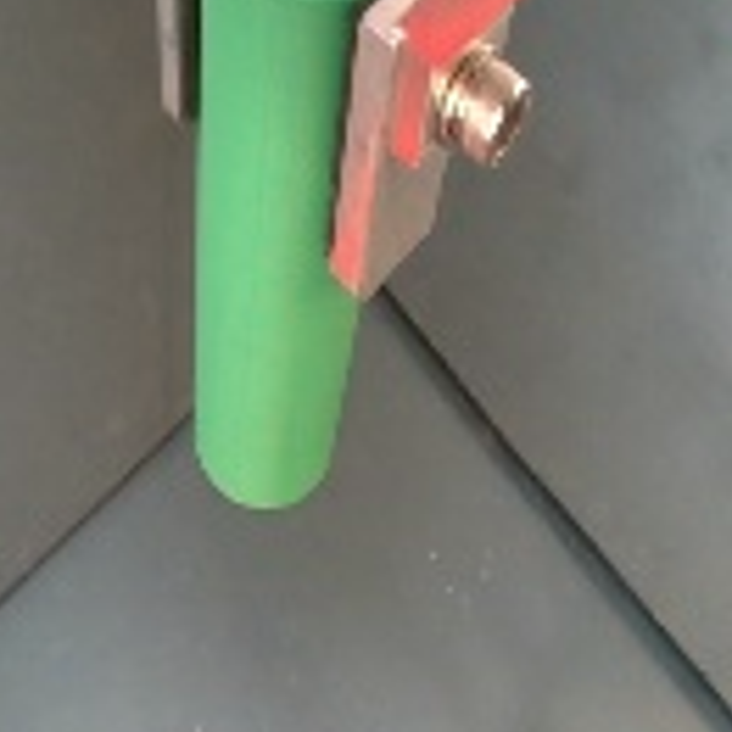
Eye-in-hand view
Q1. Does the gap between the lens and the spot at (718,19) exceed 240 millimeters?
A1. Yes

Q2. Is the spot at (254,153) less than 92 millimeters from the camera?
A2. No

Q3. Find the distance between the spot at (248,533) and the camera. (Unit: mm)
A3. 399 millimeters

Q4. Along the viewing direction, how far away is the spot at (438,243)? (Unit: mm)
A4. 428 millimeters

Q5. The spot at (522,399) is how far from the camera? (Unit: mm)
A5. 416 millimeters

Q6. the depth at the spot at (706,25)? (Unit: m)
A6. 0.372 meters

